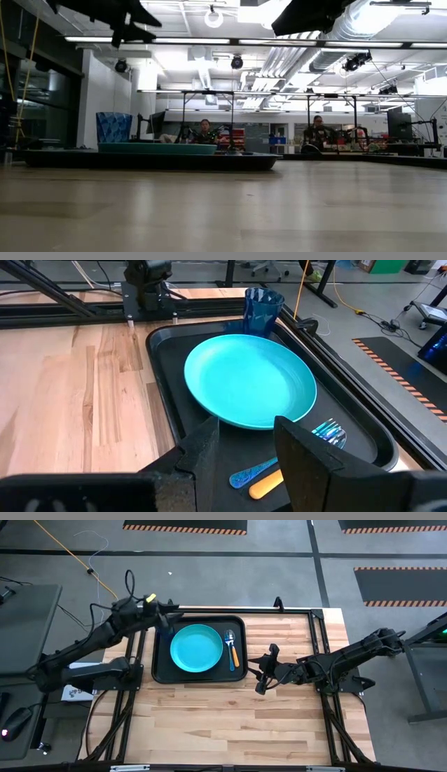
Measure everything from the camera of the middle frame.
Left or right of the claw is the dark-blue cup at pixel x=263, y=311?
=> Right.
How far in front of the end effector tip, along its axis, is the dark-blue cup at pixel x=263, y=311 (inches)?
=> 16.7 in.
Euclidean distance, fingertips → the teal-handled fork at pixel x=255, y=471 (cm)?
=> 24.4 cm.
